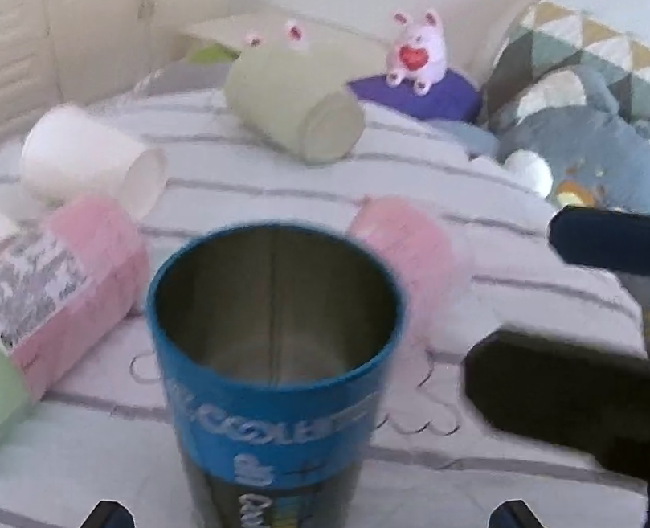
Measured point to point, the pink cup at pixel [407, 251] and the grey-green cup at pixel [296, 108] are 0.177m apart.
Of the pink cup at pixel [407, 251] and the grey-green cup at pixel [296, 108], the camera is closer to the pink cup.
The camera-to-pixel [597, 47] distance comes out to 0.803m.
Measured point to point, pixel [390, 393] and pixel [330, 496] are 0.096m apart.
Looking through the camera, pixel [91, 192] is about 0.284m away.
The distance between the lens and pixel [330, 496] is 0.134m.
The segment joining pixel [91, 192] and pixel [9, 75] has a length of 1.734m.
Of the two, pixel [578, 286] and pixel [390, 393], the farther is pixel [578, 286].
